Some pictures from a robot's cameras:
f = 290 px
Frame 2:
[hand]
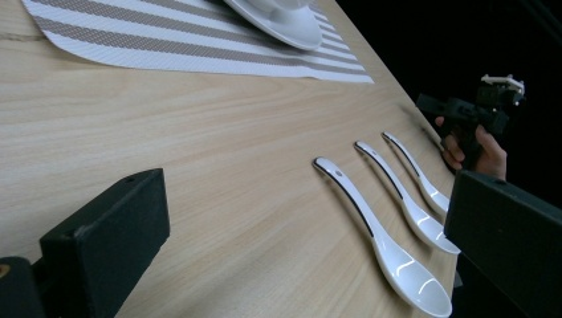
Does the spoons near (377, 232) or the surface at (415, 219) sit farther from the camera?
surface at (415, 219)

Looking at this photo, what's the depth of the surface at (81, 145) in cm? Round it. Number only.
12

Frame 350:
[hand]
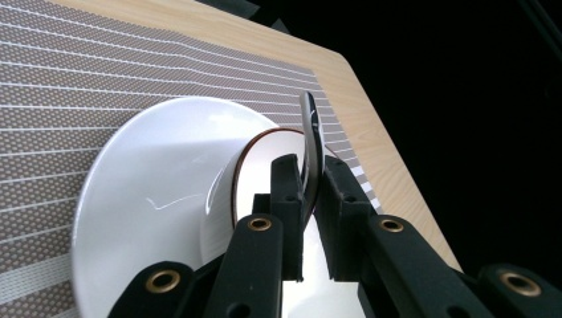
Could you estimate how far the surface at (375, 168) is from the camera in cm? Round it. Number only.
41

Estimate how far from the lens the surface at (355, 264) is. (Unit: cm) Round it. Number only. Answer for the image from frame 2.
19

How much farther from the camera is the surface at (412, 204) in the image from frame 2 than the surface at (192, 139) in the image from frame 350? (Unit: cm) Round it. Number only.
7

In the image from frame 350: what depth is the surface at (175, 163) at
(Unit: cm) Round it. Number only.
18

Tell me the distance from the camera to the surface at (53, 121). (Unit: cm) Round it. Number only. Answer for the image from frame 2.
11

